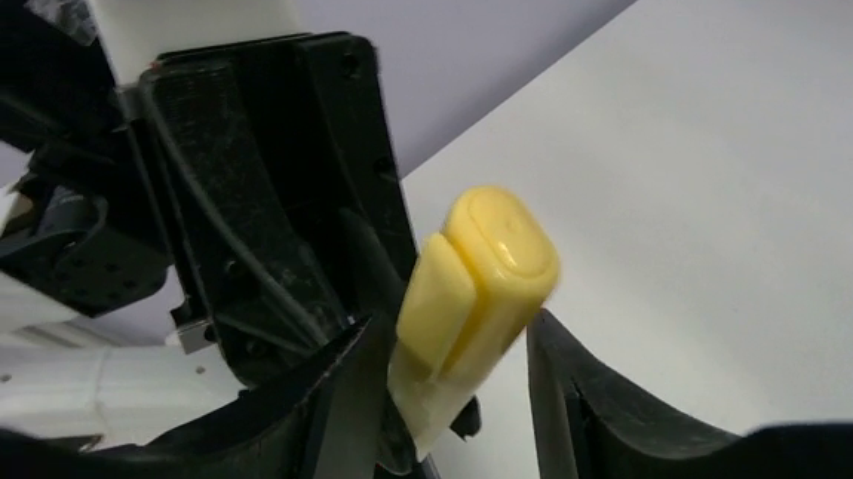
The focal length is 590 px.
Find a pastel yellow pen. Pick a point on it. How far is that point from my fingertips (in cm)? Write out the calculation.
Where the fingertips would meet: pixel (457, 322), depth ≈ 14.9 cm
Pastel yellow pen: pixel (485, 272), depth ≈ 10.4 cm
Forward = object depth - fingertip depth = 10.4 - 14.9 = -4.5 cm
Right of the fingertips ≈ 0.7 cm
Down from the fingertips ≈ -1.5 cm
Total distance = √(forward² + right² + down²) = √((-4.5)² + 0.7² + (-1.5)²) = 4.8 cm
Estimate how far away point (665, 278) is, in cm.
47.8
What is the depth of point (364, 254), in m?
0.170
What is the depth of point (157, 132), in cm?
14.7
